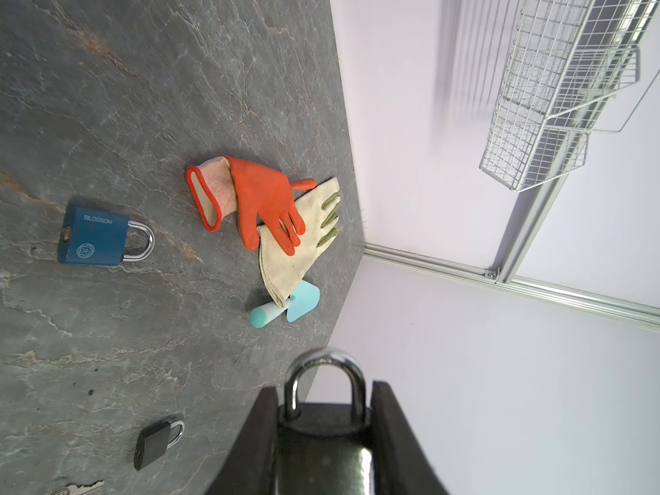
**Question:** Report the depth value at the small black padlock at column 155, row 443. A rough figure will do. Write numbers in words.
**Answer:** twenty-seven centimetres

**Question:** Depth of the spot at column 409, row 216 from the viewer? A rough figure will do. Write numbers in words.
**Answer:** seventy-seven centimetres

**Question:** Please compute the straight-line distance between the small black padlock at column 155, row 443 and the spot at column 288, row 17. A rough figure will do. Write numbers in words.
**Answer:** forty-eight centimetres

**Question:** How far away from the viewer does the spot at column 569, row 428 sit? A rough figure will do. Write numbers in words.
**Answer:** sixty-one centimetres

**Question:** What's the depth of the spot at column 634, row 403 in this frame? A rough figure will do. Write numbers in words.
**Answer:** sixty-two centimetres

